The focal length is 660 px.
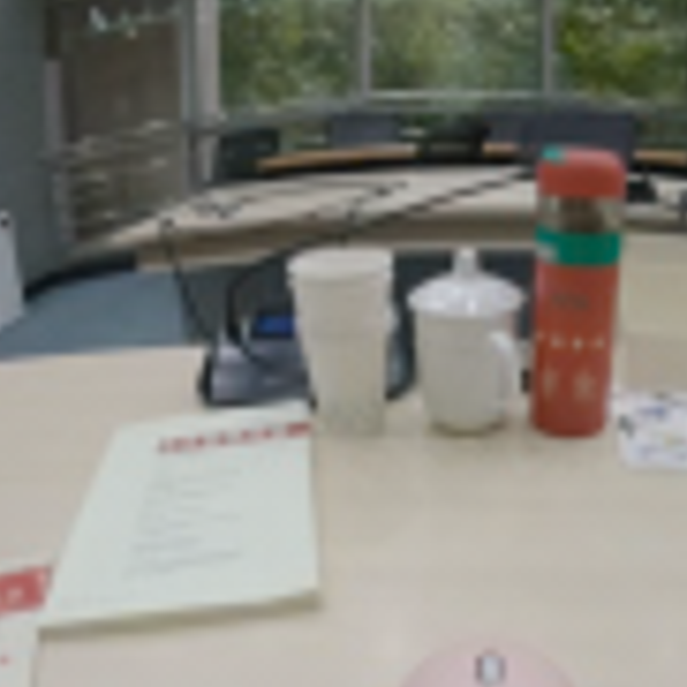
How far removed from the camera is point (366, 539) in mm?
410

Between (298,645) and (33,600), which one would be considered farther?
(33,600)

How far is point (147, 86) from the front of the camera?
493.3 cm

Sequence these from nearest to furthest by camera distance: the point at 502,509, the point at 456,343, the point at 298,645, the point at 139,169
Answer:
1. the point at 298,645
2. the point at 502,509
3. the point at 456,343
4. the point at 139,169

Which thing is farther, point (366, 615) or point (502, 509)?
point (502, 509)

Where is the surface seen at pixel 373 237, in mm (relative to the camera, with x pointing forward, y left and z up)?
(1679, -69, 272)

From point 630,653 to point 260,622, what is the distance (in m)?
0.204

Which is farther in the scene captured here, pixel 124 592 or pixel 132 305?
pixel 132 305

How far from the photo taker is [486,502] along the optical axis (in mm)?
432

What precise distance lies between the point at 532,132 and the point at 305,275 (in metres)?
2.551

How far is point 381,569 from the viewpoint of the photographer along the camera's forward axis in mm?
379

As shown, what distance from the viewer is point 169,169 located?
5.153 m

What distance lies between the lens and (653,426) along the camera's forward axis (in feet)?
1.660

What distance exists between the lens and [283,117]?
5.053 m

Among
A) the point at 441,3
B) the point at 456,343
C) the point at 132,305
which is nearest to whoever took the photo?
the point at 456,343

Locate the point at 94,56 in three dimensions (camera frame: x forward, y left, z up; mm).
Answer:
(4865, 2189, 2474)

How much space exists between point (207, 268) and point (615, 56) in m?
4.188

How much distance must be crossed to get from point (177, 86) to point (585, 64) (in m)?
3.155

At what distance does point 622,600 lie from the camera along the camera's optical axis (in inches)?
12.76

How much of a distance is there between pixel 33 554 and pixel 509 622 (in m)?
0.338

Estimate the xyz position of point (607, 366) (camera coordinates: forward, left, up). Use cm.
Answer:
(48.5, -20.3, -1.3)

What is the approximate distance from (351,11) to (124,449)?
495.8cm

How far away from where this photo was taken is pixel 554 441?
500mm
